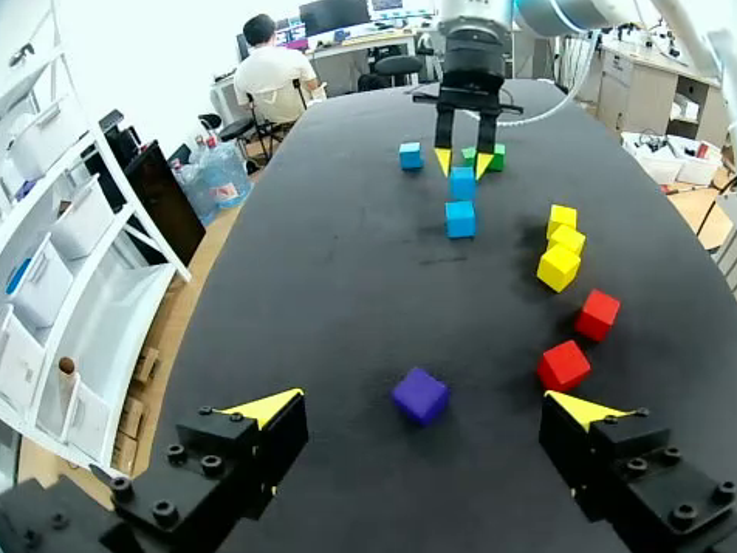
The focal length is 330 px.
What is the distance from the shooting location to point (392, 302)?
323 millimetres

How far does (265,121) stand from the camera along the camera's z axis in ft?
6.74

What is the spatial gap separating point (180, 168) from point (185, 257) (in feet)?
1.92

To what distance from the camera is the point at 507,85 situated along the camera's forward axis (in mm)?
696

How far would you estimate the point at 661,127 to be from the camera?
133.3cm

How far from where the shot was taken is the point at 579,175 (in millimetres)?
398

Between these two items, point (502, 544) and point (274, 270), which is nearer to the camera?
point (502, 544)

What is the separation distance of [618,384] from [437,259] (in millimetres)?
225

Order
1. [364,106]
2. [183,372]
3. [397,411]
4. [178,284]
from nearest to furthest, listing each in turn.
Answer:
[397,411]
[183,372]
[364,106]
[178,284]

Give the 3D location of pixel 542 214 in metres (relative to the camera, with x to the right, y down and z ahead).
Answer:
(0.214, -0.078, 0.359)

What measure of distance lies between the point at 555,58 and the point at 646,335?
291.5cm

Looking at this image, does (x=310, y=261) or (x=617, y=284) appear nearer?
(x=617, y=284)

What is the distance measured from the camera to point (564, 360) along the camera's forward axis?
0.21m

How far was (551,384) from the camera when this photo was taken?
21.3cm

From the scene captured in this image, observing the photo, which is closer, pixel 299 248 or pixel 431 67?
pixel 299 248

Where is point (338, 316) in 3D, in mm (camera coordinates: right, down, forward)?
(-31, 40, 326)

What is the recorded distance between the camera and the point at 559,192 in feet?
1.24

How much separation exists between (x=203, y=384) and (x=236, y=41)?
356.6 cm

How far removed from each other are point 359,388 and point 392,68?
2.13 m

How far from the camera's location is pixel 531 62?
2260 mm

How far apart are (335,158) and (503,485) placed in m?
0.54

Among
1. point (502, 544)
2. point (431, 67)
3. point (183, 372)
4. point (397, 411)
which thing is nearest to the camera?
point (502, 544)

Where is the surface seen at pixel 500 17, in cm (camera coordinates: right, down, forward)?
(14.0, -31.0, 27.2)
